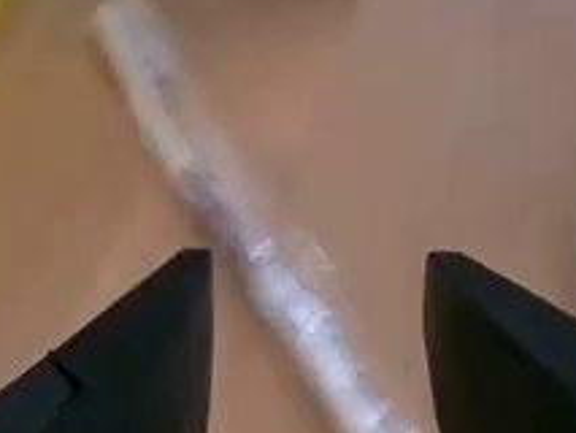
Estimate the distance that separates point [333, 196] and point [96, 169]. (in centimetres) Reply in plain English.
Answer:
approx 7.5 cm
Estimate, in the real 3D scene, the distance from point [228, 382] to point [93, 136]. (in centimetres) Reply in plain English.
Answer:
The distance is about 8.7 cm.
distance camera point [166, 161]
(in centimetres) Reply in plain English.
Answer:
Point [166, 161] sits about 26.8 cm away.
